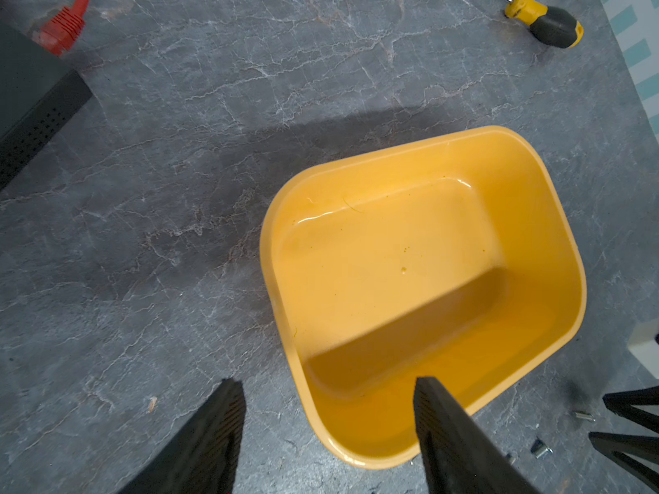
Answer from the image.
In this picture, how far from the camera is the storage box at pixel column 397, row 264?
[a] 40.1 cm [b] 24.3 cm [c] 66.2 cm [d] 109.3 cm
b
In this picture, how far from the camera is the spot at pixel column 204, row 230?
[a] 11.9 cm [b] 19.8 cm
b
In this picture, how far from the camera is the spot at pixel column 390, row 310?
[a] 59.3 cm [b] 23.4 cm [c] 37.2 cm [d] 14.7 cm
b
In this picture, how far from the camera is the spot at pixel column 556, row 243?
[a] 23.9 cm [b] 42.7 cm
a
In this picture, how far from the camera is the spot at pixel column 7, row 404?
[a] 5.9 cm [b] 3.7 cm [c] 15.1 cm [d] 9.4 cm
c
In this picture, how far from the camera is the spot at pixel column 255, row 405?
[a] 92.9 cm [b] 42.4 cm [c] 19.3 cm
c
